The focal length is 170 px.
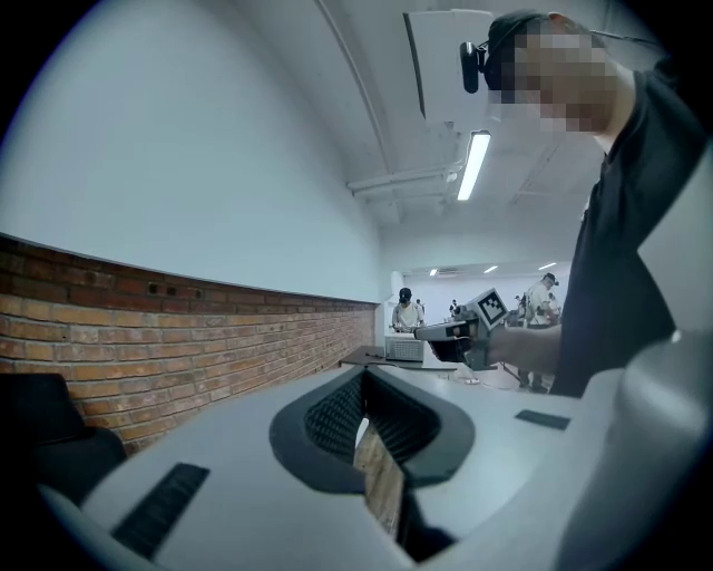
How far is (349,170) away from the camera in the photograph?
6.297ft

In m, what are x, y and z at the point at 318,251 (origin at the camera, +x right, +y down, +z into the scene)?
(-0.313, -0.256, 1.258)

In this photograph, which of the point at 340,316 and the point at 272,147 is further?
the point at 340,316

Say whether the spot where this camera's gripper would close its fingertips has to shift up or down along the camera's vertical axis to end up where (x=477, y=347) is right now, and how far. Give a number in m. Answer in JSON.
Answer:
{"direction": "down", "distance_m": 0.073}

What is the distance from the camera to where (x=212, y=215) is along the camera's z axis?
0.51 meters

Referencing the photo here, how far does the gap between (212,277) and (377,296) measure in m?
2.66

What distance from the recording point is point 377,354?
1967 mm

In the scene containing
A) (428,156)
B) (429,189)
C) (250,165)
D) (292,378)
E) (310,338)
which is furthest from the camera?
(429,189)

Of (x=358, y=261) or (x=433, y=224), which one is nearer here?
(x=358, y=261)

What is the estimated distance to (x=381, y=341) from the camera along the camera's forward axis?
3.26 metres

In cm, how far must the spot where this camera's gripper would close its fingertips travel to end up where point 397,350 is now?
178.0

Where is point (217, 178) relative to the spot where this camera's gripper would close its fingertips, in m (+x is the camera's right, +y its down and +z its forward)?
(-0.593, -0.493, 0.398)

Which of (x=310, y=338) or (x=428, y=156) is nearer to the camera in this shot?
(x=310, y=338)

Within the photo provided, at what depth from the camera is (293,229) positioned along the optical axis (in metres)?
0.99

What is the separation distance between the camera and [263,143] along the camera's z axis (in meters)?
0.70

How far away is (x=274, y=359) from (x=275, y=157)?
1244 millimetres

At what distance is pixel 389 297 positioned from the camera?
3355mm

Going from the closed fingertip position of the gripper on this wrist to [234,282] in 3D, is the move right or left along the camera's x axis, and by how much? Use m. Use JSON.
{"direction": "left", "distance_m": 0.533}

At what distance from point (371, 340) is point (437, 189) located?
9.248ft

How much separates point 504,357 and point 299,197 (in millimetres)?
1278

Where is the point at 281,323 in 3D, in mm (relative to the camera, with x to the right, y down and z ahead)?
(-515, 260, 1045)

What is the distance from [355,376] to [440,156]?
263.0cm

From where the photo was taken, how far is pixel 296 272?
1.02 m

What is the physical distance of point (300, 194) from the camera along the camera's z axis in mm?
1050

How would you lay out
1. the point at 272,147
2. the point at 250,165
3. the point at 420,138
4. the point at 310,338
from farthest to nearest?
the point at 420,138 > the point at 310,338 > the point at 272,147 > the point at 250,165

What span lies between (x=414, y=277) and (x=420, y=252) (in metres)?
3.51

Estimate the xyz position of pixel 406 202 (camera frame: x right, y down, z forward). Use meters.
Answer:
(0.891, -1.561, 2.941)
